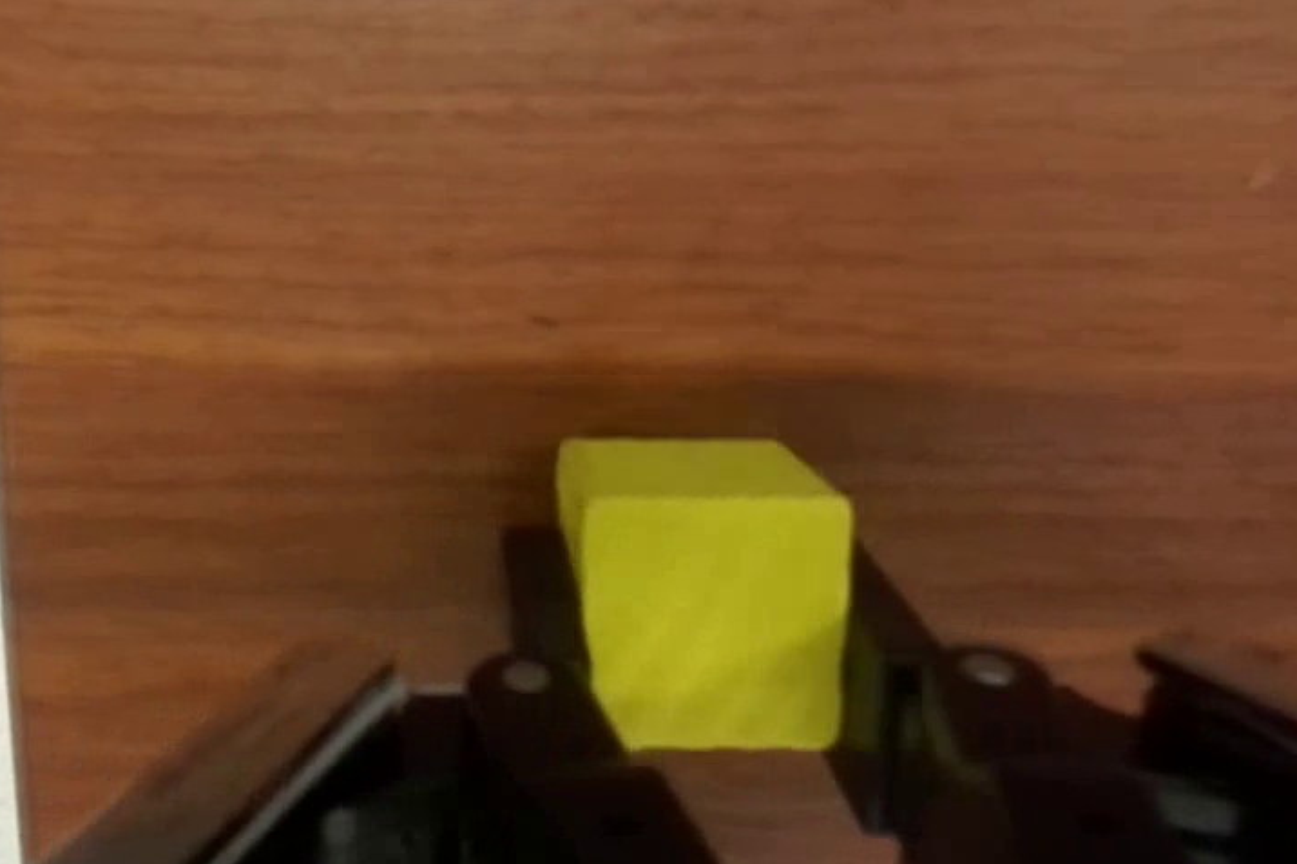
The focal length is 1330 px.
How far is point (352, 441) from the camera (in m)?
0.169
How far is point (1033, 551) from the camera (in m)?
0.167
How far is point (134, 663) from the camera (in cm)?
17.7
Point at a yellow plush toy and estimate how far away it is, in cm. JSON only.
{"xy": [716, 620], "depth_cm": 14.3}
